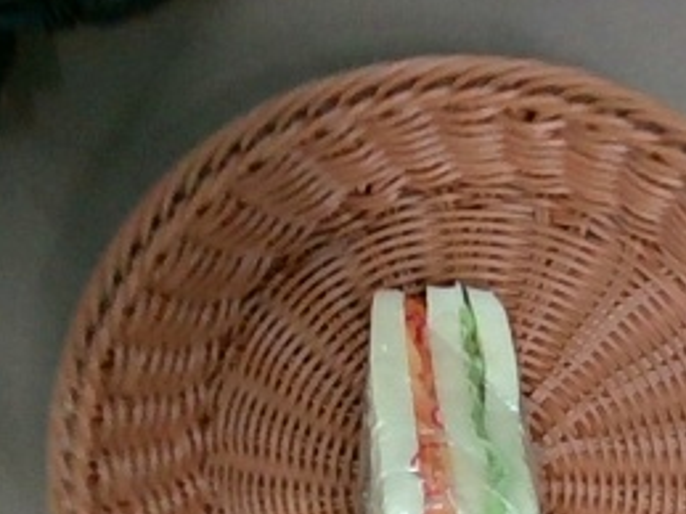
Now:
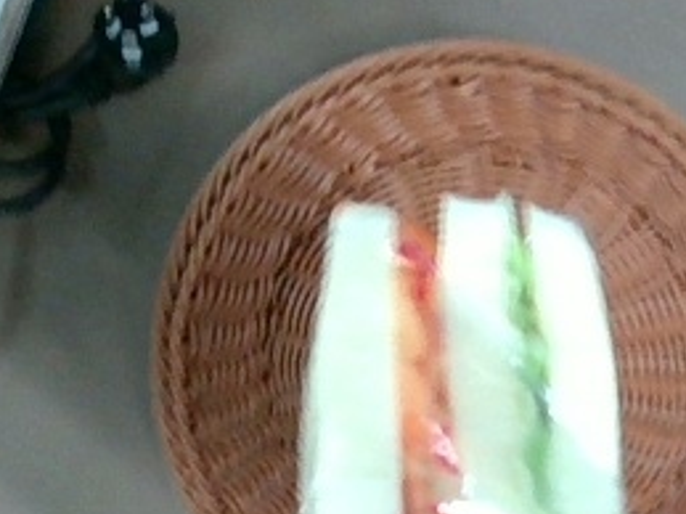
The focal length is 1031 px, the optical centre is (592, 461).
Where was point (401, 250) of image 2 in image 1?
moved
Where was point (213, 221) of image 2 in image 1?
[175, 222]
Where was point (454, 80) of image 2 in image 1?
[529, 115]
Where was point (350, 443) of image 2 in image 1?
moved
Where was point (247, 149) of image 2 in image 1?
[240, 140]
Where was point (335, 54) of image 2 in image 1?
[378, 38]
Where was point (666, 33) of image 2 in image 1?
out of view
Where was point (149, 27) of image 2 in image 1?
out of view
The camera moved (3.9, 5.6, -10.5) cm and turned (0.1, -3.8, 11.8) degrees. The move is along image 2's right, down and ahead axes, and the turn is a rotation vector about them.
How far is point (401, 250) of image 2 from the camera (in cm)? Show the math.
Match in image 1: it moved, so can't triangulate
Depth by eye ≈ 14.8 cm
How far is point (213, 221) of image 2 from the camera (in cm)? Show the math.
Match in image 1: (175, 222)
Lens distortion: small
Corrected for the turn = (175, 222) rotated by (-0.1, 3.8, -11.8) degrees = (214, 311)
Shift in y = 311 - 221 = 90 px
Pixels from centre = 311 - 461 = -150 px
Depth = (focal length × move down - pixels from centre × move ahead) / shift = (1031 × 5.6 - (-150) × (-10.5)) / 90 = (5773.6 - 1575) / 90 = 4198.6 / 90 = 46.7 cm
